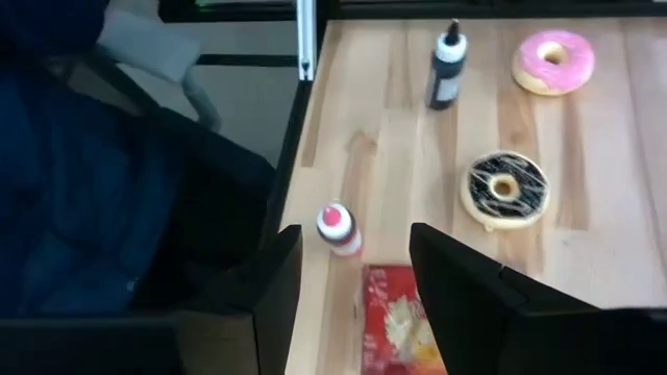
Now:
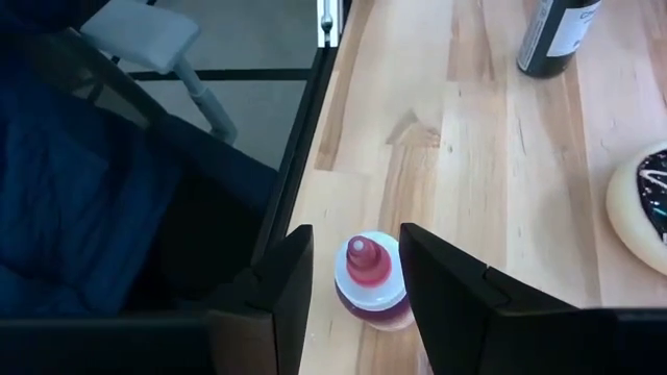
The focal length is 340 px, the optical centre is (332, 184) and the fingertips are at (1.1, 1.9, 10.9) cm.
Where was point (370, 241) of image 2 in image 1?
[335, 209]
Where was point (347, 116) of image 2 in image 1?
[320, 130]
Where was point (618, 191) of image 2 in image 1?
[462, 181]
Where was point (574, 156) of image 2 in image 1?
[449, 160]
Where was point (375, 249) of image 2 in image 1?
[337, 211]
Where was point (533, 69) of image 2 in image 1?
[432, 105]
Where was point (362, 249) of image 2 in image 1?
[330, 211]
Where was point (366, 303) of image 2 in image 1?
[333, 234]
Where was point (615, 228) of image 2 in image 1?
[461, 200]
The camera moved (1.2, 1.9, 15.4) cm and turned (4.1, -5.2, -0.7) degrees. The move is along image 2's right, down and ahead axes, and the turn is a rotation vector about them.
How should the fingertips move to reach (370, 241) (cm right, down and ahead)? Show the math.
In image 1: (335, 209)
Lens distortion: small
Corrected for the turn = (335, 209) rotated by (-4.1, 5.2, 0.7) degrees = (366, 234)
Disparity in y = 234 − 241 = -7 px, too small to triangulate
Estimated depth ≈ 11.1 cm
Right of the camera = (x − centre x) × depth / focal length = (370 − 332) × 11.1 / 340 = 1.2 cm
Down from the camera = (y − centre y) × depth / focal length = (241 − 184) × 11.1 / 340 = 1.9 cm
Offset = (right, down, depth) − fingertips = (1.2, 1.9, 11.1) − (1.1, 1.9, 10.9) = (0.1, 0.0, 0.2) cm
Would closing now pinch that exact spot? yes
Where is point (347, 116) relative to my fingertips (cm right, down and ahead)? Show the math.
In image 1: (320, 130)
Lens distortion: small
Corrected for the turn = (320, 130) rotated by (-4.1, 5.2, 0.7) degrees = (351, 155)
Disparity in y = 155 − 116 = 39 px
Pixels from centre = 155 − 184 = -29 px
Depth = (focal length × move down − pixels from centre × move ahead) / disparity = (340 × 1.9 − (-29) × 15.4) / 39 = (646 − (-446.6)) / 39 = 1092.6 / 39 = 28.0 cm
Right of the camera = (x − centre x) × depth / focal length = (347 − 332) × 28.0 / 340 = 1.2 cm
Down from the camera = (y − centre y) × depth / focal length = (116 − 184) × 28.0 / 340 = -5.6 cm
Offset = (right, down, depth) − fingertips = (1.2, -5.6, 28.0) − (1.1, 1.9, 10.9) = (0.1, -7.5, 17.1) cm
Would closing now pinch that exact spot? no
